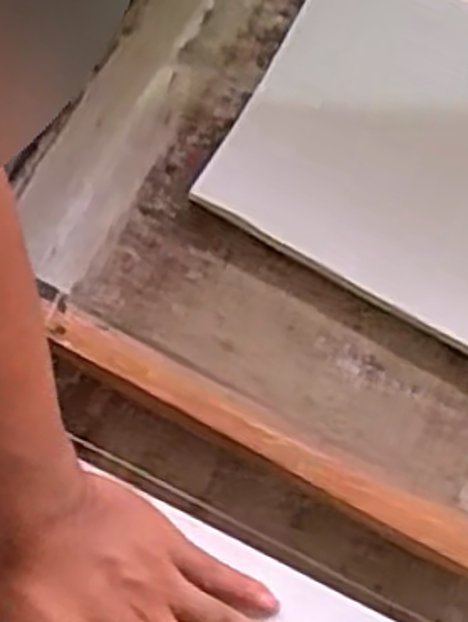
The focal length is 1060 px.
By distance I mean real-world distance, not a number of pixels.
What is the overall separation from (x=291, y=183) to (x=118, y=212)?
4.12 inches

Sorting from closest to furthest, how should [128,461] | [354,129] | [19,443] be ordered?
[19,443] → [128,461] → [354,129]

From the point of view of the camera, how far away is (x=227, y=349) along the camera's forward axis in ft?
2.06

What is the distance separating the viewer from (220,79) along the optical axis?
681 mm

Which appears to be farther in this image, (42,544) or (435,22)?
(435,22)

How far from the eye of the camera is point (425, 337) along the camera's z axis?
2.077ft

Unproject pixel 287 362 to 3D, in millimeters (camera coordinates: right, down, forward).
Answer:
(32, 31, 625)

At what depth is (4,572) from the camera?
0.53 meters

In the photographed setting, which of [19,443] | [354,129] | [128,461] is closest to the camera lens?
[19,443]

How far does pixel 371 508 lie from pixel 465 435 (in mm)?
93

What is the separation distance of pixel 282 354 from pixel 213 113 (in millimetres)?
160

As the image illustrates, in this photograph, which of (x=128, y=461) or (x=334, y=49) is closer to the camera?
(x=128, y=461)

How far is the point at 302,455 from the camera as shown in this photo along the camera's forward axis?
0.56 metres

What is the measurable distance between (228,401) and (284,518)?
0.08 m

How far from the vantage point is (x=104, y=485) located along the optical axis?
1.855 ft

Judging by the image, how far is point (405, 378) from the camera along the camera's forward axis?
626 mm

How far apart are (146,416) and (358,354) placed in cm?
13.0

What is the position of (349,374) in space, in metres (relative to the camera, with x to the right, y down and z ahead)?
(0.068, 0.038, 0.624)

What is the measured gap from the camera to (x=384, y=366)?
627mm

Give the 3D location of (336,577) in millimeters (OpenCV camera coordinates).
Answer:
(57, 148, 577)

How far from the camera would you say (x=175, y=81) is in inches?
26.82

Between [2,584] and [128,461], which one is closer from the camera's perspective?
[2,584]

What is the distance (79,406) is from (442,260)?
22.7cm
